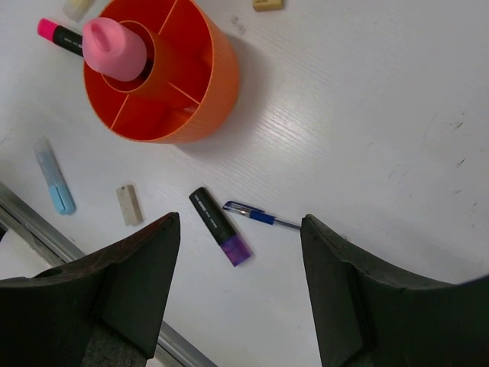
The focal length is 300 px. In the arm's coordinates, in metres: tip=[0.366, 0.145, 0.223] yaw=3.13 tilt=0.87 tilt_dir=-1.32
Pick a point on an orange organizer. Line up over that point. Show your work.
Orange organizer: at (180, 103)
Spot straight below the gripper: (300, 190)
Offset right in the image ~ -0.126 m
Offset up in the image ~ 0.098 m
Image right, in the arm's axes = (cos(yaw), sin(yaw)) = (cos(3.13), sin(3.13)) = (-1.000, 0.012)
Image up, in the arm's axes = (-sin(yaw), cos(yaw)) = (-0.012, -1.000)
Move = offset right * image right + offset up * image up = -0.126 * (-1.000, 0.012) + 0.098 * (-0.012, -1.000) = (0.125, -0.100) m
Goal = tip + move = (0.366, 0.145) + (0.125, -0.100) = (0.491, 0.045) m
Distance to move = sqrt(0.125**2 + (-0.100)**2) = 0.160 m
Already lined up (within 0.02 m)? 0.160 >= 0.02, so no
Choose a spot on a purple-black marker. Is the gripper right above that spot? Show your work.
Purple-black marker: at (223, 231)
Spot straight below the gripper: (300, 190)
Offset right in the image ~ -0.090 m
Offset up in the image ~ -0.050 m
Image right, in the arm's axes = (cos(yaw), sin(yaw)) = (cos(3.13), sin(3.13)) = (-1.000, 0.012)
Image up, in the arm's axes = (-sin(yaw), cos(yaw)) = (-0.012, -1.000)
Move = offset right * image right + offset up * image up = -0.090 * (-1.000, 0.012) + (-0.050) * (-0.012, -1.000) = (0.091, 0.049) m
Goal = tip + move = (0.366, 0.145) + (0.091, 0.049) = (0.457, 0.194) m
Distance to move = sqrt(0.091**2 + 0.049**2) = 0.103 m
Lined up (within 0.02 m)? 0.103 >= 0.02, so no
